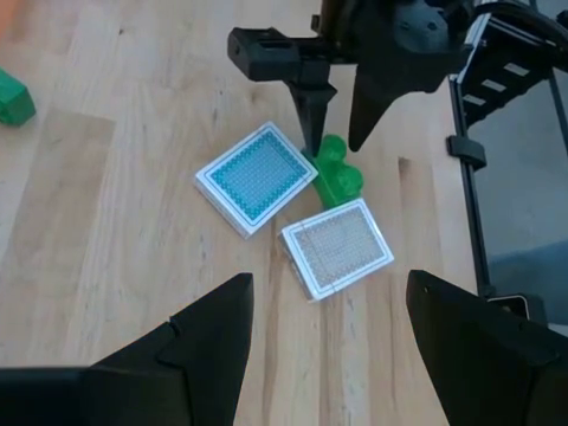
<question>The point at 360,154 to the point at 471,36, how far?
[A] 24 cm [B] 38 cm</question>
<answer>[A]</answer>
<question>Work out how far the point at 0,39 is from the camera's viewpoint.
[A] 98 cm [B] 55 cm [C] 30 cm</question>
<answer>[C]</answer>
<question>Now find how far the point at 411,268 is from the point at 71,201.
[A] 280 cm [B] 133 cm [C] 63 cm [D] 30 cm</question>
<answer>[D]</answer>
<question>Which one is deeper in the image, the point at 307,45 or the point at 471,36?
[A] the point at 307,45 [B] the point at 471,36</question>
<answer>[B]</answer>
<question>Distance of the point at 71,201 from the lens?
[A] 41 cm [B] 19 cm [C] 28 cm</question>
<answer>[C]</answer>
